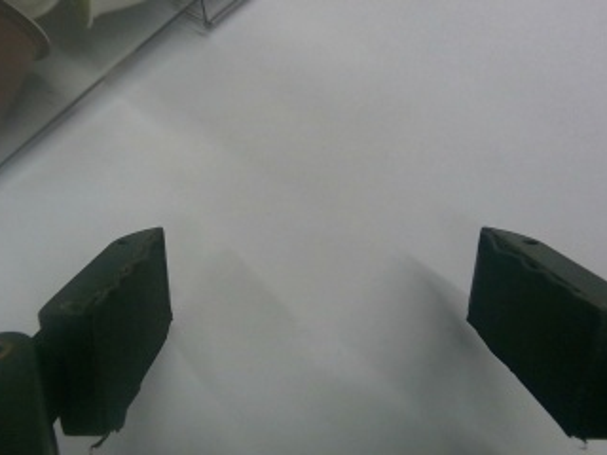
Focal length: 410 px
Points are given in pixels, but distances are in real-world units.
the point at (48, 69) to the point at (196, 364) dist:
12 cm.
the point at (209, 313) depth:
11 cm.
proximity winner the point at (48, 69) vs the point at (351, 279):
The point at (351, 279).
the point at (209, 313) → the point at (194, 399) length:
2 cm.
